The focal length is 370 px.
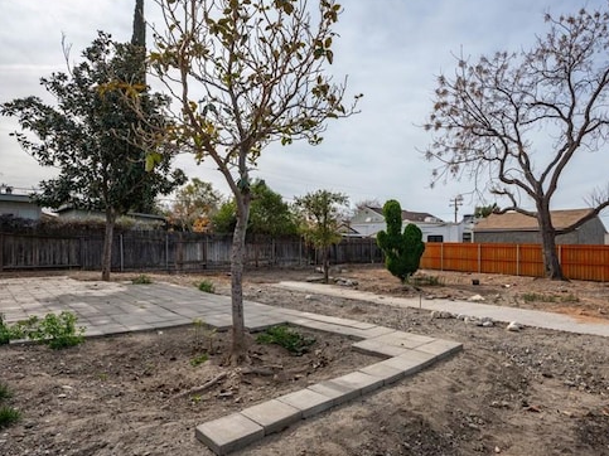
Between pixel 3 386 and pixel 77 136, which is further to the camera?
pixel 77 136

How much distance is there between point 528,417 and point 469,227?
96.3ft

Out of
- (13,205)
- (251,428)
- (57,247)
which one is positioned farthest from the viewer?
(13,205)

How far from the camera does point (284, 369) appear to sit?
333 cm

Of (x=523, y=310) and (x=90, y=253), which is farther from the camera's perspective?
(x=90, y=253)

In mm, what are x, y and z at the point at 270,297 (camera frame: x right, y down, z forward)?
(-712, 1549, 8317)

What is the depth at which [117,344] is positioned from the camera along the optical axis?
410cm

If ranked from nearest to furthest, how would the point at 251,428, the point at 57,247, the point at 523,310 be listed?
the point at 251,428 < the point at 523,310 < the point at 57,247

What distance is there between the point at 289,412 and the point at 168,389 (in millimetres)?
1191

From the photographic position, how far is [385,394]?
263 centimetres

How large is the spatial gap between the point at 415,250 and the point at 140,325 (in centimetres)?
822

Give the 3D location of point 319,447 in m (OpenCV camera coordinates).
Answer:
(0.09, 1.18, 1.99)

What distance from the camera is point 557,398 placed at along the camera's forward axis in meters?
2.94

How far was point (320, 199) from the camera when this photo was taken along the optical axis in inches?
481

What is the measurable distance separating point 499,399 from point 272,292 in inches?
270

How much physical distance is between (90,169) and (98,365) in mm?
8188

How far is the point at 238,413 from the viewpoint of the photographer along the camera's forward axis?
2.30 metres

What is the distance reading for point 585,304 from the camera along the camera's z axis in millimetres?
7859

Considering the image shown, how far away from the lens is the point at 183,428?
2.22 metres

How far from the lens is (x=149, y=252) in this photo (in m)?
14.8

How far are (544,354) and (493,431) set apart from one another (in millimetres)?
2404

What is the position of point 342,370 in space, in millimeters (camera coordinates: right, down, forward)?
(332, 1213, 3120)
